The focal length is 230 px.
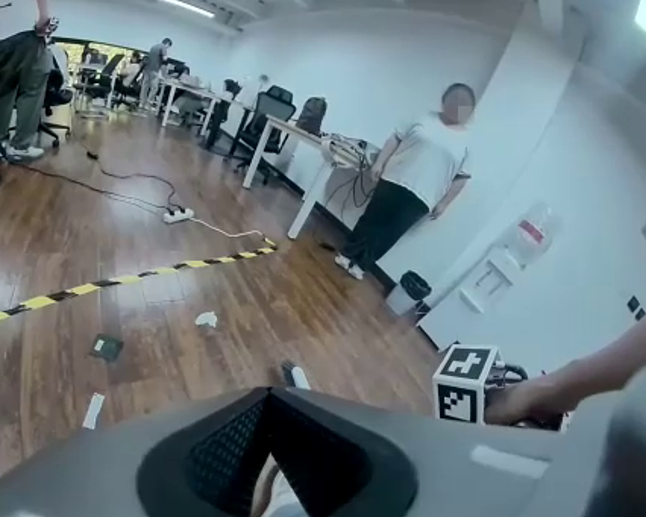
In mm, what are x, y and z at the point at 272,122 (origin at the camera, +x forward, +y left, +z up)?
(1967, 419, 1290)

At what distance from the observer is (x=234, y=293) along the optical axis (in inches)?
39.52

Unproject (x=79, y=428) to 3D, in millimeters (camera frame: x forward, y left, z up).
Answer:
(271, 583, -431)

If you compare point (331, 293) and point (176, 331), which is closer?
point (176, 331)

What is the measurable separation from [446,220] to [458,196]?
8.30 inches

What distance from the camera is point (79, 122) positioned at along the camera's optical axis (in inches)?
62.85

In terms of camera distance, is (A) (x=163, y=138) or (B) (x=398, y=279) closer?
(B) (x=398, y=279)

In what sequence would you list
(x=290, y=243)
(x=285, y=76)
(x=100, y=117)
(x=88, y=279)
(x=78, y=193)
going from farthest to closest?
(x=285, y=76) > (x=100, y=117) > (x=290, y=243) > (x=78, y=193) > (x=88, y=279)

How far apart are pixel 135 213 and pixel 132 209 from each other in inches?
1.43

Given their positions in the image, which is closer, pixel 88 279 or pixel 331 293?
pixel 88 279

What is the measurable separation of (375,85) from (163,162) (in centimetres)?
235.2

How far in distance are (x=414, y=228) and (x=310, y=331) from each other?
4.440 ft

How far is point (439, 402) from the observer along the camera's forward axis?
252mm

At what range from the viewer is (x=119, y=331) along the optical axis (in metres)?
0.536

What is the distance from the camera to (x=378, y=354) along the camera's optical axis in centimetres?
126.6

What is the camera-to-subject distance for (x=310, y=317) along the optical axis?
1.180 metres

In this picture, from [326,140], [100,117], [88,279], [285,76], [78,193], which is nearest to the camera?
[88,279]

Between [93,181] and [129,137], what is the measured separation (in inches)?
56.60

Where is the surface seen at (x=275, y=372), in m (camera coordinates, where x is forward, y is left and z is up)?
(0.799, 0.168, -0.437)

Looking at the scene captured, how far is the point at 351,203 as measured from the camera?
2467 millimetres

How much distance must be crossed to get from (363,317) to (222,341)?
3.132 feet

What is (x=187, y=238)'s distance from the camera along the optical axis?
1108mm

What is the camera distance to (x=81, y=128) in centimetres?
148.8
